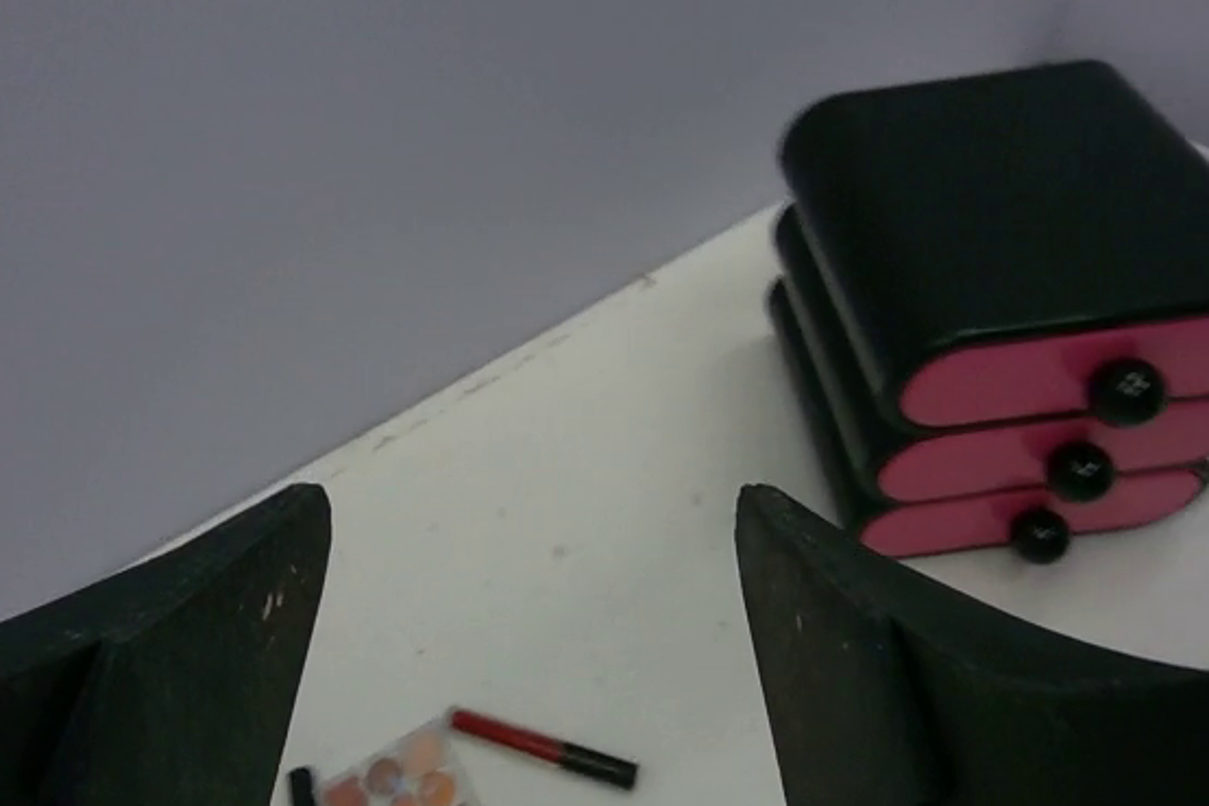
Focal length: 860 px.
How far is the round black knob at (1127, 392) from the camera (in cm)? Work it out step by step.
True size ~ 2.8 cm
Edge pixels: (1127, 360), (1127, 425)
Size in pixels = 425 - 360 = 65 px
Distance = focal length * true size / size in pixels = 860 * 2.8 / 65 = 37.0 cm
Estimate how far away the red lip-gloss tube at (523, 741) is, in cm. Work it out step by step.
True size ~ 9.8 cm
Edge pixels: (450, 719), (635, 777)
Size in pixels = sqrt((635 - 450)**2 + (777 - 719)**2) = 194 px
Distance = focal length * true size / size in pixels = 860 * 9.8 / 194 = 43.4 cm
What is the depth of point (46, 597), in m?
0.517
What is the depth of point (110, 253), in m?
0.418
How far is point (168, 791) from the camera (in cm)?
9.1
